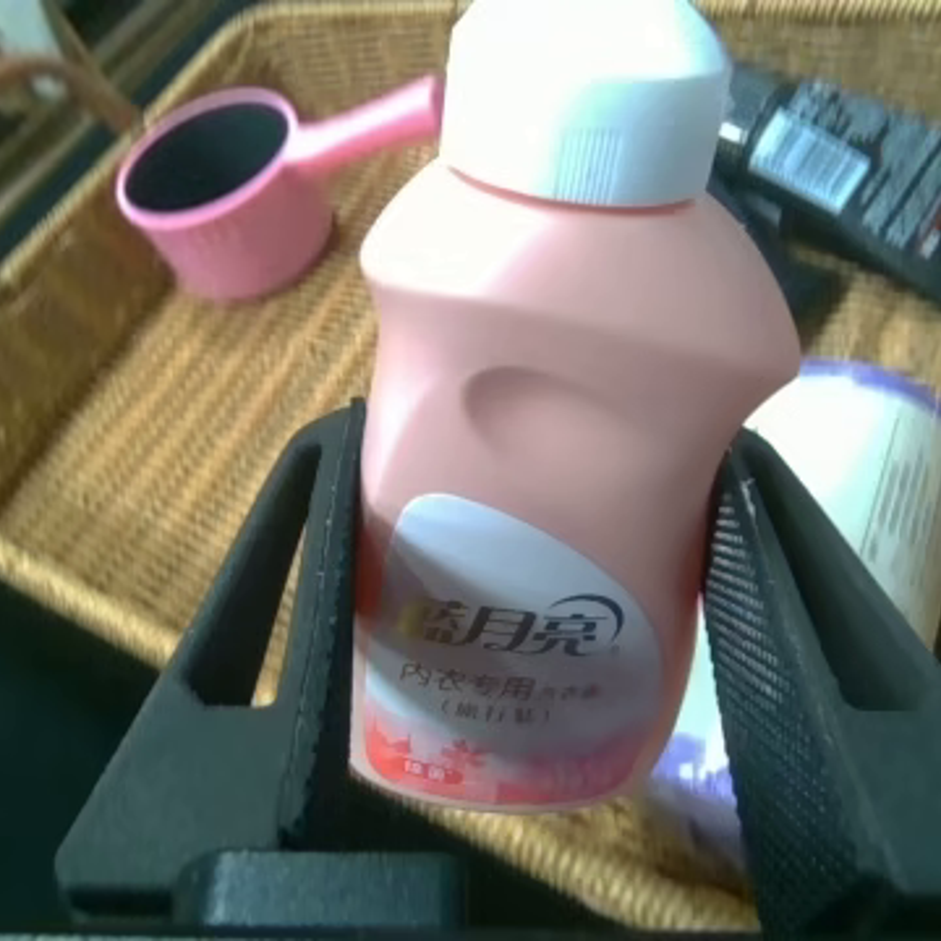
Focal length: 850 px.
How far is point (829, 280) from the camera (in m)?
0.298
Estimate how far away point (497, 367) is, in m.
0.085
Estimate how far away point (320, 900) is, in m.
0.060
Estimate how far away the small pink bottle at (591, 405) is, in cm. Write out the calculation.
Physical size ≈ 4.3 cm
Opposite edges: (366, 401), (756, 409)
Apparent size = √((756 - 366)² + (409 - 401)²) = 390 px
Distance from the camera = focal length × physical size / apparent size = 850 × 4.3 / 390 = 9.4 cm
